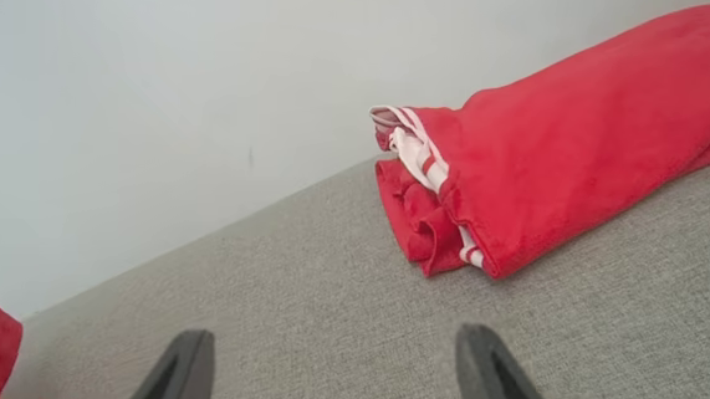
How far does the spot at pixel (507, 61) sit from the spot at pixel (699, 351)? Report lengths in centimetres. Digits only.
43.4

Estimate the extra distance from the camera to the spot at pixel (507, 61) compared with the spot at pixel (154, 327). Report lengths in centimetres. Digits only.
24.1

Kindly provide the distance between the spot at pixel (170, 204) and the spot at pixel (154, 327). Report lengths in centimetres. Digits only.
29.3

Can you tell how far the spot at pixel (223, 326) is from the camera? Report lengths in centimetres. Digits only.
31.6

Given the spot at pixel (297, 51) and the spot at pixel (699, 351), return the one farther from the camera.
spot at pixel (297, 51)

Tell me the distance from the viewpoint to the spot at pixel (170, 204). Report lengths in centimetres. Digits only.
62.3

